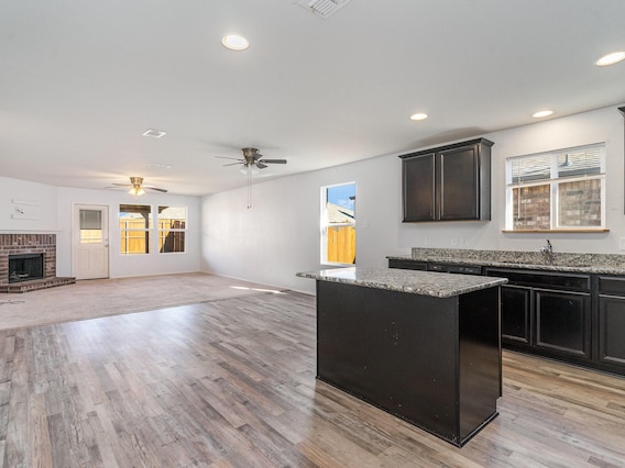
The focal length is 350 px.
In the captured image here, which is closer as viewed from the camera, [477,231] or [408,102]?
[408,102]

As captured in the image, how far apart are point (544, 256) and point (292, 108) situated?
3153 millimetres

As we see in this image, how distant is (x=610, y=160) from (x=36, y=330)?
22.5 feet

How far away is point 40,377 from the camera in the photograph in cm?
298

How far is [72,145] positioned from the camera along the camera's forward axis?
15.7ft

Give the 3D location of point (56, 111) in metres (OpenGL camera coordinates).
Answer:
(-2.57, 1.23, -3.46)

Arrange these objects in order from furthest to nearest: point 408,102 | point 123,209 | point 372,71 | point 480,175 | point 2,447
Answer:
point 123,209 > point 480,175 > point 408,102 > point 372,71 > point 2,447

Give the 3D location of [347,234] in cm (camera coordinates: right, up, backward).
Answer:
(63, -1, -636)

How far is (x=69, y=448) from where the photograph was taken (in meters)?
2.01

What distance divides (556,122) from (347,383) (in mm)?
3566

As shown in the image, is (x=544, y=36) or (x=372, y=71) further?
(x=372, y=71)

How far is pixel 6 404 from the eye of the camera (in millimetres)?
2513

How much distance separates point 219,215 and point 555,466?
9301mm

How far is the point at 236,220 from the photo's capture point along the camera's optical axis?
9.33 metres

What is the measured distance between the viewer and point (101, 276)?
934 centimetres

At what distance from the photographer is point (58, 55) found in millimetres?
2400

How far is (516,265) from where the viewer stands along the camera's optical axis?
3.57 metres

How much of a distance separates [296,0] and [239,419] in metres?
2.59

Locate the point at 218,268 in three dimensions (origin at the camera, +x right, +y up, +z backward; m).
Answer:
(-2.77, -1.02, -10.16)

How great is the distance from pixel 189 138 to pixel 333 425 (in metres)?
3.80

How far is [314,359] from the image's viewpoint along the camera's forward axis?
342 centimetres

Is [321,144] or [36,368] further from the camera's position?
[321,144]

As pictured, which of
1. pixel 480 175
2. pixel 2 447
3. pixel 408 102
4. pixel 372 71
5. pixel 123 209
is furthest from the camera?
pixel 123 209
